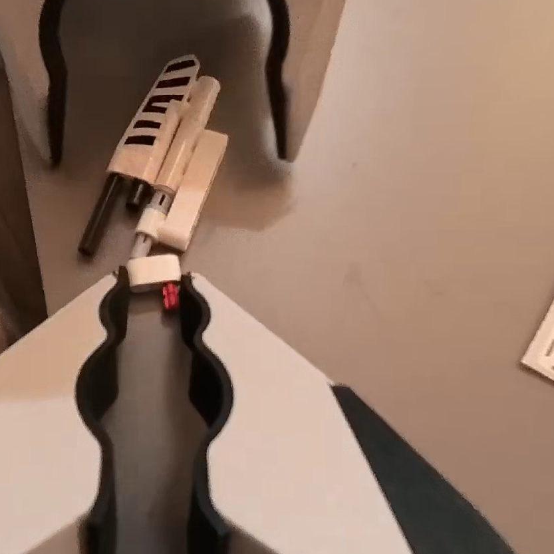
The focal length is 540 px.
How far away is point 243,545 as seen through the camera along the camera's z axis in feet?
0.219

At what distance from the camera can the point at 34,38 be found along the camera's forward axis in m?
0.132

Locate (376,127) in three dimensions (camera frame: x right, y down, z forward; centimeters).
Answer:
(2.7, -4.6, 18.4)

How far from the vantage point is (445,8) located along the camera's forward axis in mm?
205

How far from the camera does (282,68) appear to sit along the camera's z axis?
0.145 meters

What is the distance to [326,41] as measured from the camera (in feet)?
0.490

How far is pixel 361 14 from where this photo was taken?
19.9cm

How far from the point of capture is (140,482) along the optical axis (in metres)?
0.134

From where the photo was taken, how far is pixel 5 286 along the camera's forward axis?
0.210 meters

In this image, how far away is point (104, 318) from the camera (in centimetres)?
10.7
